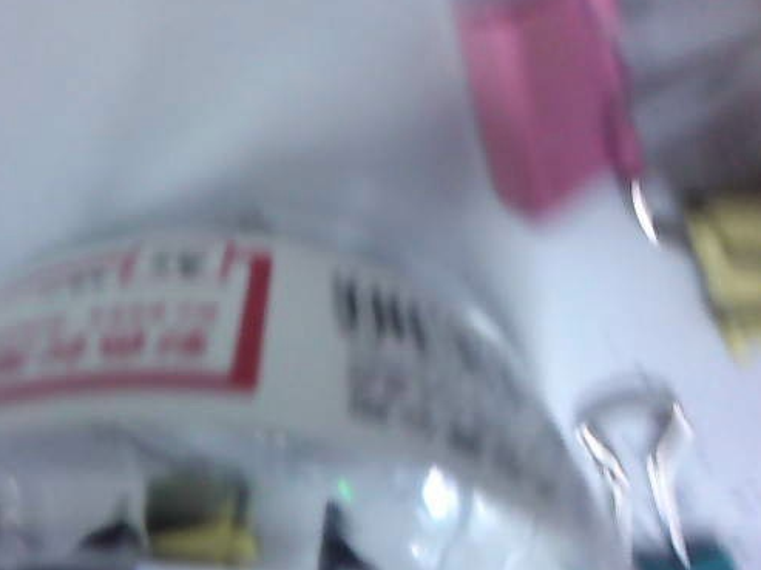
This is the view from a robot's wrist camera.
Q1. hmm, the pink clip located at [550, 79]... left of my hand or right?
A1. right

